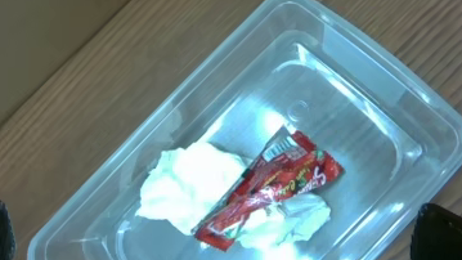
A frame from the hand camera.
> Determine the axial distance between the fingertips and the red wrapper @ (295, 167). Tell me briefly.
Around 8.8 inches forward.
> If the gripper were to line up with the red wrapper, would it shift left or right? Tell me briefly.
Right, that's it.
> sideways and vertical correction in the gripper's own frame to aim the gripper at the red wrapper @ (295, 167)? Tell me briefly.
Move 2.9 inches right and 6.1 inches down.
